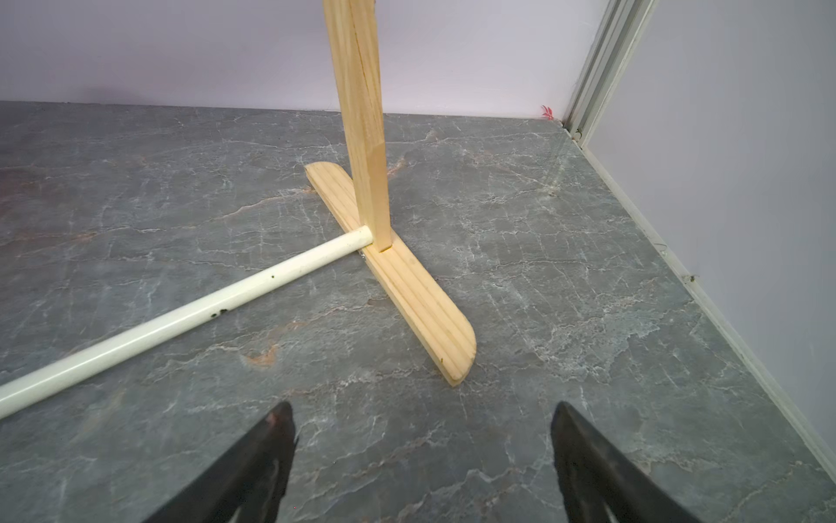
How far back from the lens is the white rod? about 15.7 cm
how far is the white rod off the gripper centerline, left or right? 17.9 cm to the left
